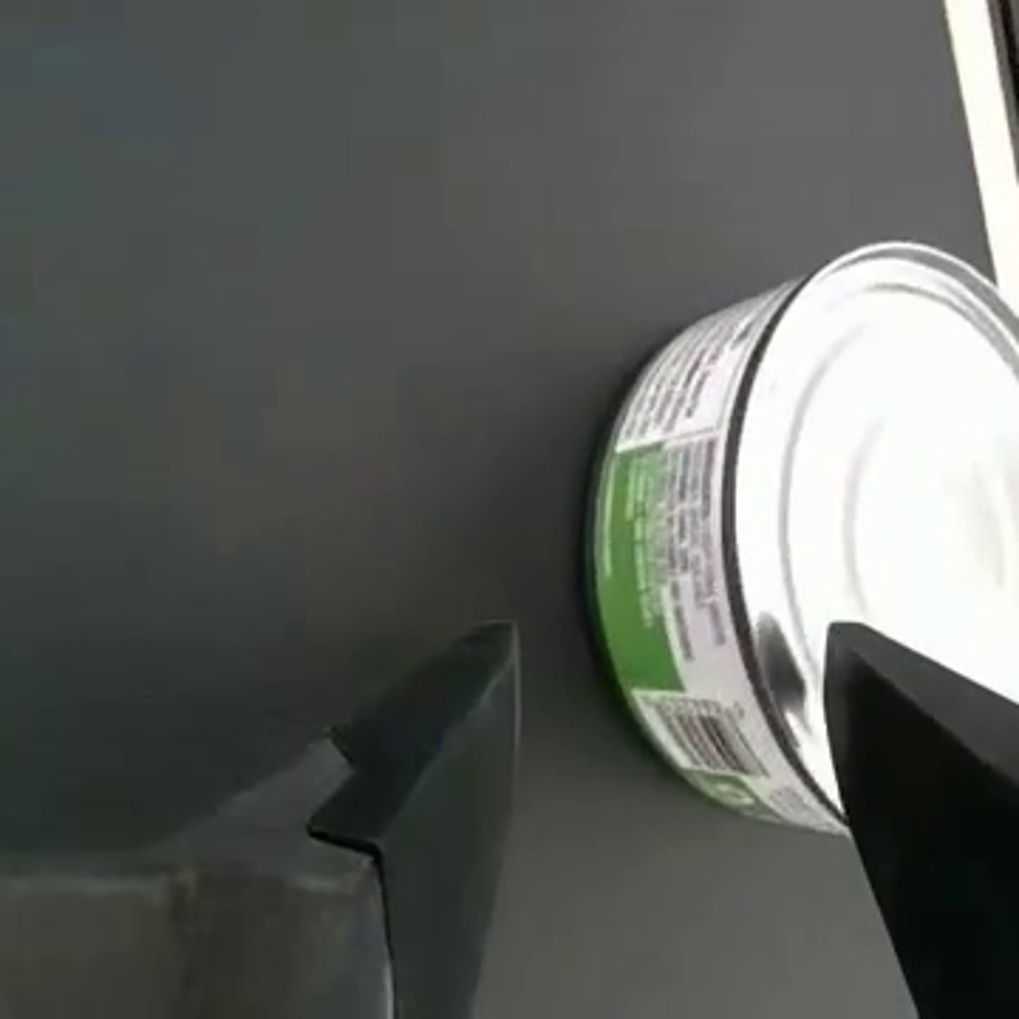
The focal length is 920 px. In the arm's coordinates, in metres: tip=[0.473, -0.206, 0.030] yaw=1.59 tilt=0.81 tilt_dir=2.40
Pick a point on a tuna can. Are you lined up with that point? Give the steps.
Tuna can: at (859, 539)
Going straight down, the gripper lands at: (545, 684)
Error right in the image ≈ 0.027 m
Error up in the image ≈ 0.018 m
Image right, in the arm's axes = (cos(yaw), sin(yaw)) = (cos(1.59), sin(1.59)) = (-0.019, 1.000)
Image up, in the arm's axes = (-sin(yaw), cos(yaw)) = (-1.000, -0.019)
Move = error right × image right + error up × image up = 0.027 × (-0.019, 1.000) + 0.018 × (-1.000, -0.019) = (-0.019, 0.027) m
Goal = tip + move = (0.473, -0.206) + (-0.019, 0.027) = (0.454, -0.179) m
Length of the move = √((-0.019)² + 0.027²) = 0.033 m
Lined up (within 0.02 m)? 0.033 ≥ 0.02, so no
